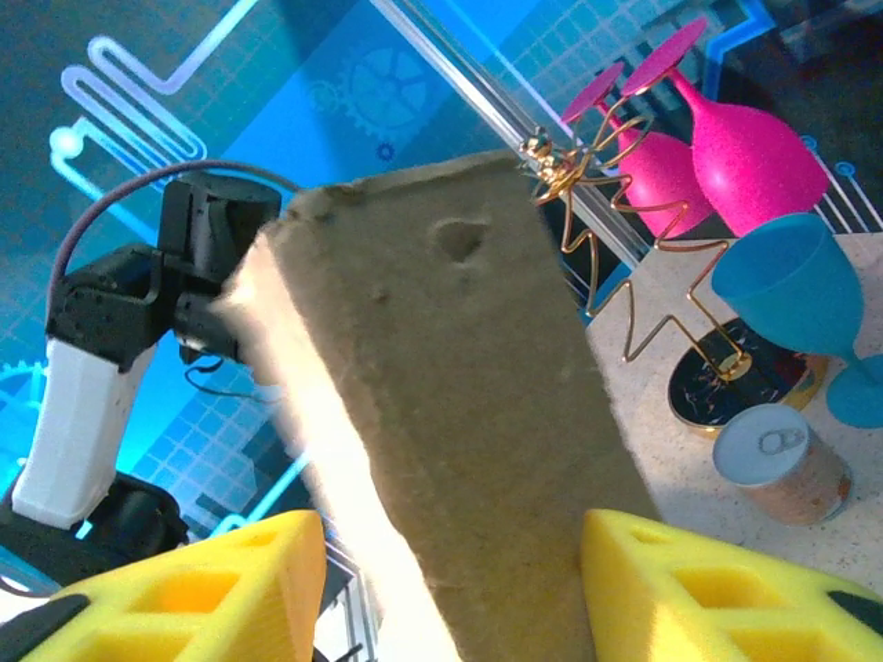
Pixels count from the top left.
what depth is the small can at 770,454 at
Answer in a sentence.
Along the camera's viewing axis, the small can at 770,454 is 405mm out.

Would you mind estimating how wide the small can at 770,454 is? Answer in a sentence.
The physical width of the small can at 770,454 comes out to 67mm.

